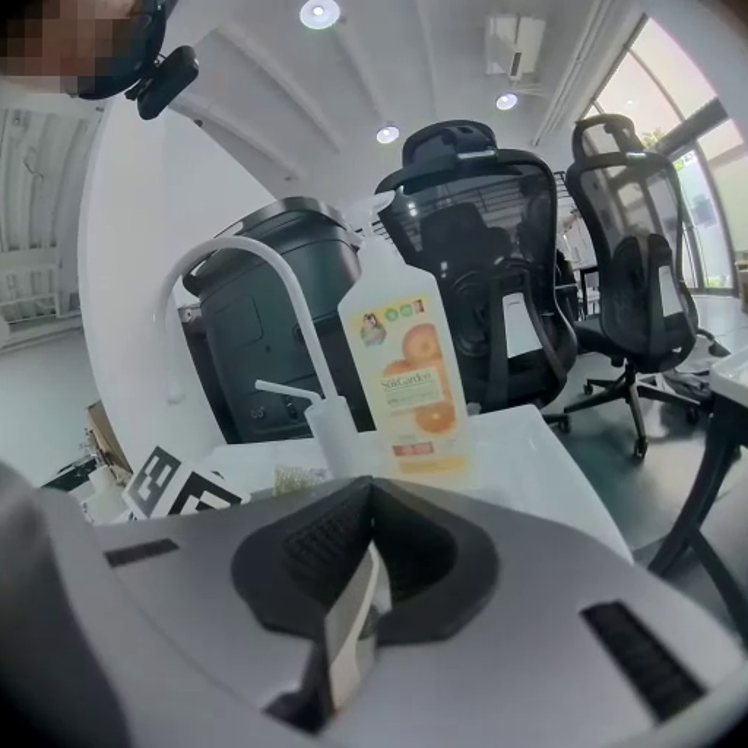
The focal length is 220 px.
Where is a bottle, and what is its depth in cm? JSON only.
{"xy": [393, 317], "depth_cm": 18.9}
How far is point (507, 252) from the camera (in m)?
0.494
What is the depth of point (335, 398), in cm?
26.3
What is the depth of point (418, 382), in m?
0.198
